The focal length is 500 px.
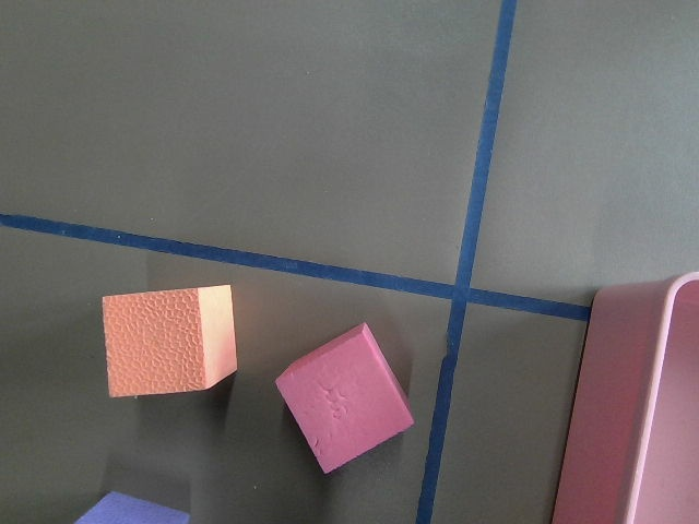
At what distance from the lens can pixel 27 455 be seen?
1.196 feet

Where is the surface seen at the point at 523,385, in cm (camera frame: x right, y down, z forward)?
(11.8, 8.6, 34.5)

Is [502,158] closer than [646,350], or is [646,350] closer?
[646,350]

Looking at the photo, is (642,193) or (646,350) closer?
(646,350)

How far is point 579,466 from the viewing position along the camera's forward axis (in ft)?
1.027

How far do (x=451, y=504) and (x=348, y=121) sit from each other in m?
0.274

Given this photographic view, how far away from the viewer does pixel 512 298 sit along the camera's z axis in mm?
345

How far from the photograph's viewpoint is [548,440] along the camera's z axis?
343 mm

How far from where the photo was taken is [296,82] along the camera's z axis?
354mm

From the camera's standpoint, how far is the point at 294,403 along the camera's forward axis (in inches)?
11.62

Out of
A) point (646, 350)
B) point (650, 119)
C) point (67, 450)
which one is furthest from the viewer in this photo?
point (67, 450)

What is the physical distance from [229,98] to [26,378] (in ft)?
0.819

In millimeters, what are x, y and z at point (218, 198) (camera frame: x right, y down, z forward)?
(-93, -44, 358)

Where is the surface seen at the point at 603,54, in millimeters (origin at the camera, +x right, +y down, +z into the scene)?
(171, -140, 342)

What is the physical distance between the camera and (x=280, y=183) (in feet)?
1.165

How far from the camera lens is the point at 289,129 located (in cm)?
35.5

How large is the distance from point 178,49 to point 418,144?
184mm

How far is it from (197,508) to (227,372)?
10.7cm

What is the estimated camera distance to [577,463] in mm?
318

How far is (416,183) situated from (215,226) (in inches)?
5.68

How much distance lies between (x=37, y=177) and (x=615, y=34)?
1.370 feet

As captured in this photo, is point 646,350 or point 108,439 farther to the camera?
point 108,439

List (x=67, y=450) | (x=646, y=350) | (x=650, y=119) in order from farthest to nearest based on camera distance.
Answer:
(x=67, y=450) > (x=650, y=119) > (x=646, y=350)
